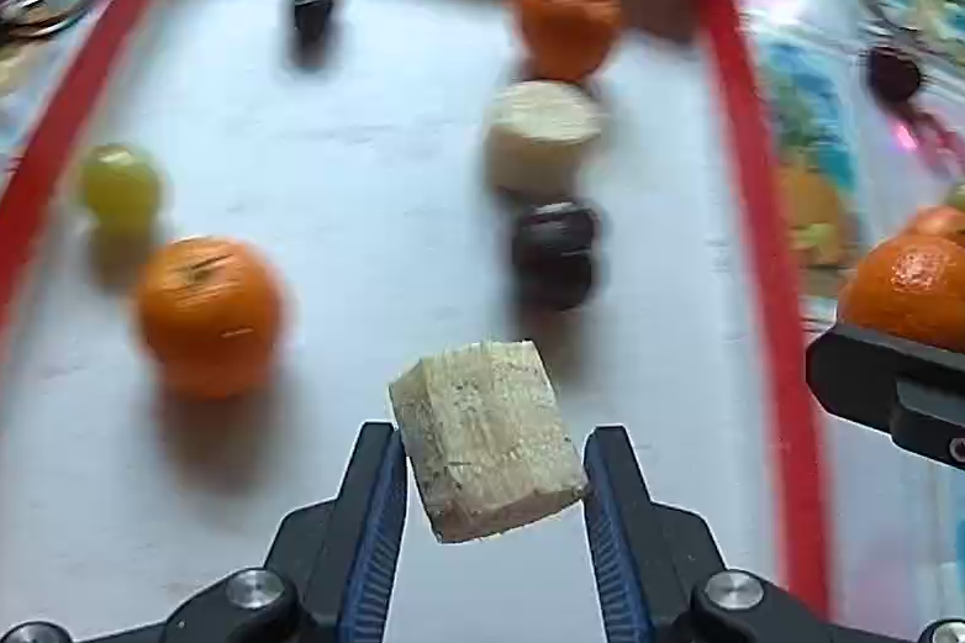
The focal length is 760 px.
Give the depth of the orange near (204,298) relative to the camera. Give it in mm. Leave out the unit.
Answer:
150
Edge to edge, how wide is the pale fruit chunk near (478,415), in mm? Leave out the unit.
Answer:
23
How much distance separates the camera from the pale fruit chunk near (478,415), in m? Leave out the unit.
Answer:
0.111
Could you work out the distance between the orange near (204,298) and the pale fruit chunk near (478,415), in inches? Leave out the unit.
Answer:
2.8
